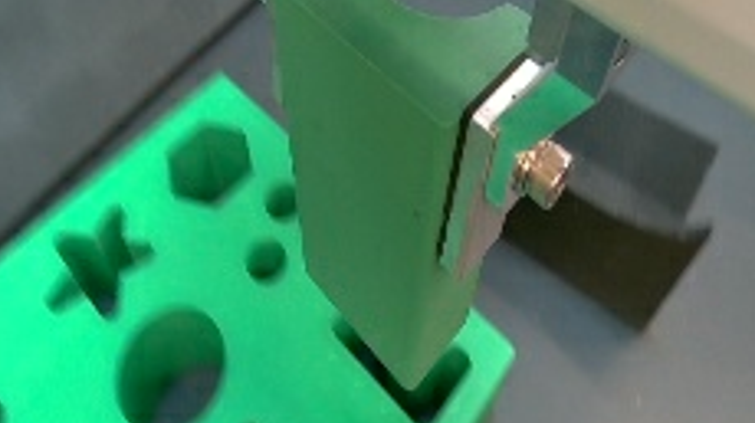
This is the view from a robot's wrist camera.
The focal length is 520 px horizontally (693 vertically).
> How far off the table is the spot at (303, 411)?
1.9 in
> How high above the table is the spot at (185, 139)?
1.8 in
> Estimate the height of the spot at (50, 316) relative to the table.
1.9 in
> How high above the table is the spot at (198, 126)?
1.9 in
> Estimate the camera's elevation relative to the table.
10.7 in
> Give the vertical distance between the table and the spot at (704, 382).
0.0 in
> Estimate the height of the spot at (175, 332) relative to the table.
1.2 in
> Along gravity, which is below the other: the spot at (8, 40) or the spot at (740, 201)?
the spot at (740, 201)
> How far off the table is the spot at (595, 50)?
8.4 in
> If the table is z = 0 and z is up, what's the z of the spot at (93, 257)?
1.3 in
